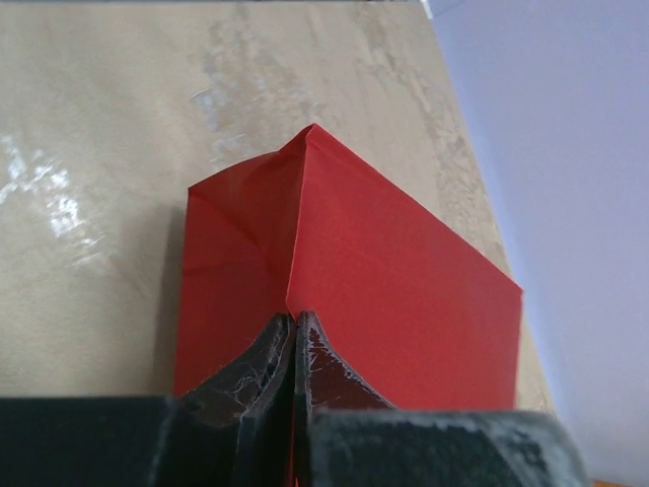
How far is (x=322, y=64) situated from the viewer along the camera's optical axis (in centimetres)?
32.0

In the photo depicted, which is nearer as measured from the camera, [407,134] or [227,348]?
[227,348]

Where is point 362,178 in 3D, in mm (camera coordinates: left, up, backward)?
(-18, 30, -204)

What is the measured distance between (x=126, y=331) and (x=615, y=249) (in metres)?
0.478

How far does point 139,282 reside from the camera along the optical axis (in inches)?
7.84

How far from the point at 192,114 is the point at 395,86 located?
21.6 centimetres

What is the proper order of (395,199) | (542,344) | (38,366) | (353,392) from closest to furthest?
(353,392) → (38,366) → (395,199) → (542,344)

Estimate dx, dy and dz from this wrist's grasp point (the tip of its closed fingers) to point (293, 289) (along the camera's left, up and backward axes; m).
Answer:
(0.002, 0.008, -0.017)

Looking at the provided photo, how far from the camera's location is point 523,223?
0.508 metres

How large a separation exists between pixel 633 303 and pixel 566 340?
0.295ft

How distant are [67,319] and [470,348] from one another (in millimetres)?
202

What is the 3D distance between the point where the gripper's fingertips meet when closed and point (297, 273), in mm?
24

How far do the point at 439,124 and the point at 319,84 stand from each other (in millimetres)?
172

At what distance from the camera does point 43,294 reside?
17.1 cm

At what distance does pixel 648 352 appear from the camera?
47.9 cm

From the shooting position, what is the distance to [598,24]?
39.9 centimetres

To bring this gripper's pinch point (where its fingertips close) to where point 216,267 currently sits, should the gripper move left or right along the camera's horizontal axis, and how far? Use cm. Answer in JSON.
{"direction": "left", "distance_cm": 3.8}

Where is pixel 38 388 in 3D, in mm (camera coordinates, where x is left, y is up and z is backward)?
(111, -56, -165)

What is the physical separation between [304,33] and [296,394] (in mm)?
290

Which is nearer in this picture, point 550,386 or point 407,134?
point 407,134

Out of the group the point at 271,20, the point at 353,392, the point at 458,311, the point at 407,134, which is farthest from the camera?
the point at 407,134

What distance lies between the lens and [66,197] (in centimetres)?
18.3

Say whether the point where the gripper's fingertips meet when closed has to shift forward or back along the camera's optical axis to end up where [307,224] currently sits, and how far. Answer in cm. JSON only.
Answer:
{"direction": "forward", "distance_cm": 2.7}

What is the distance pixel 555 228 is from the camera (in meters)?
0.490

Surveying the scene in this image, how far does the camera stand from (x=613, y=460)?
1.820ft

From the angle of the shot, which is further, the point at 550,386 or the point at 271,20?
the point at 550,386

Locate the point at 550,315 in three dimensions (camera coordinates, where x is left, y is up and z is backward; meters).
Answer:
(-0.274, -0.087, -0.531)
